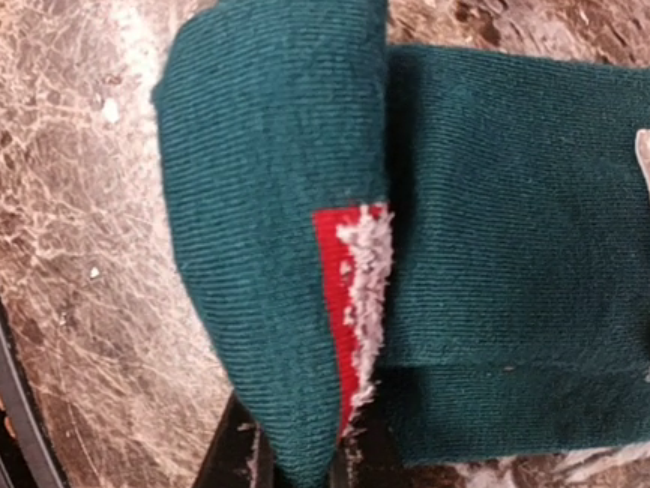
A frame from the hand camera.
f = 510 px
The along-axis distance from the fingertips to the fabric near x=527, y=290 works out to 0.6 centimeters.
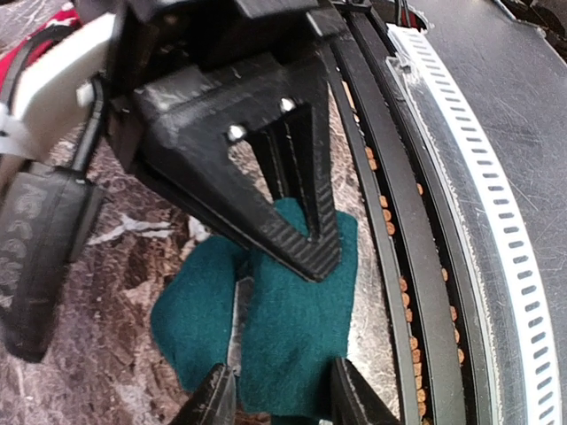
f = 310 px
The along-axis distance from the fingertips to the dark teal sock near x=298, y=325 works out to 1.3 centimeters.
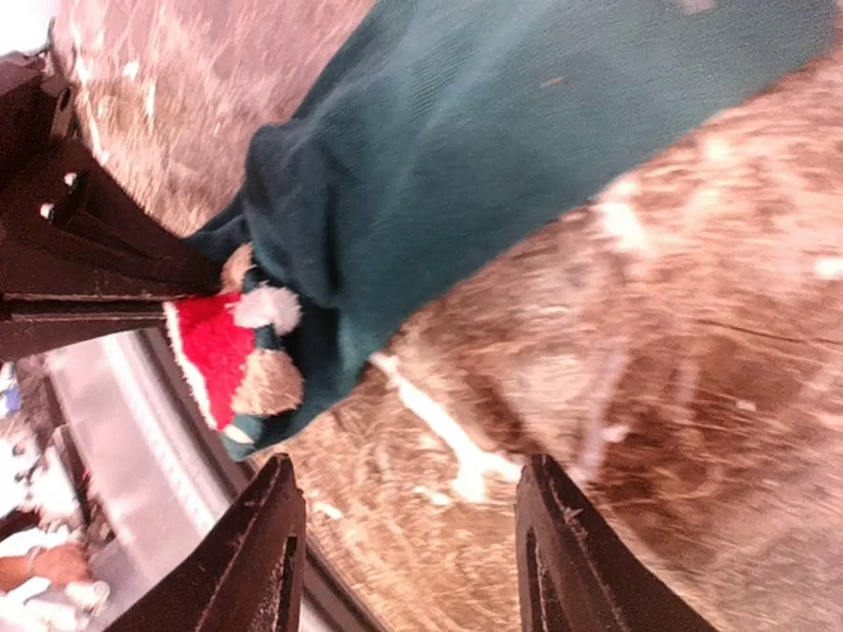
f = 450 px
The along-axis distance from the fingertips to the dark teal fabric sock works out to 4.9 centimeters.
